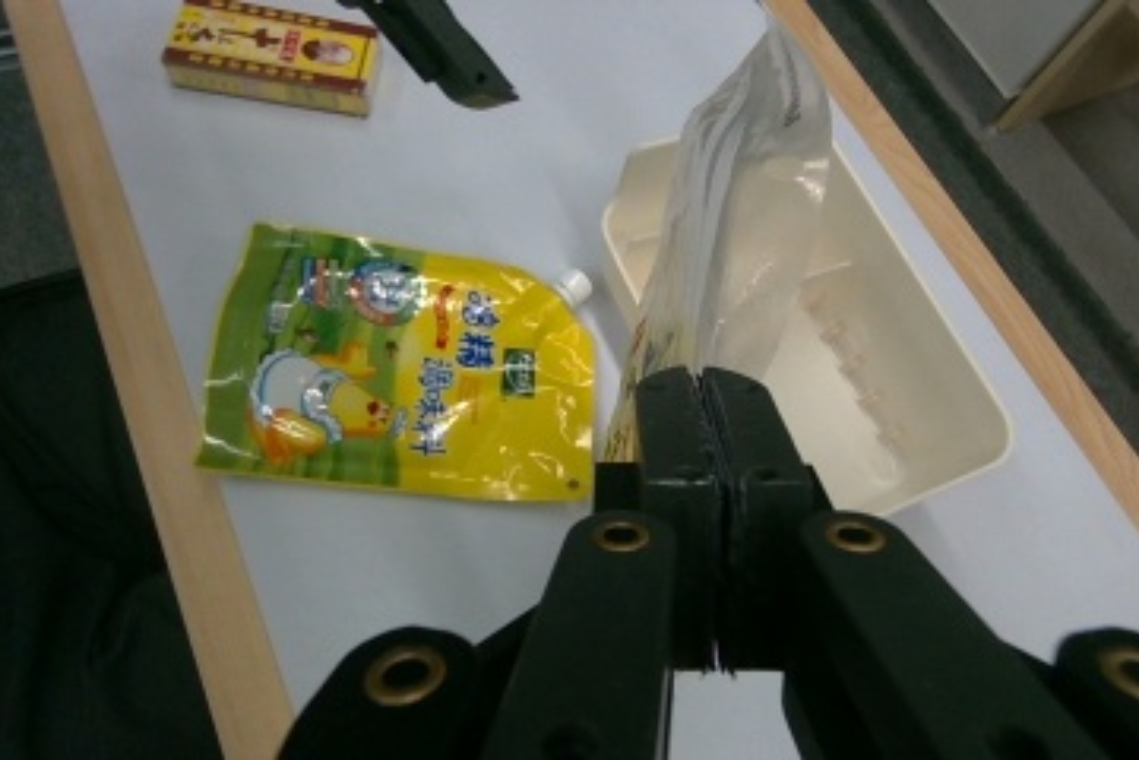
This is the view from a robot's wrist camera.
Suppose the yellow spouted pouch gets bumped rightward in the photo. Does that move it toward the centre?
Yes
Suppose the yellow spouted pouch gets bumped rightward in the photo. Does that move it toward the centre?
Yes
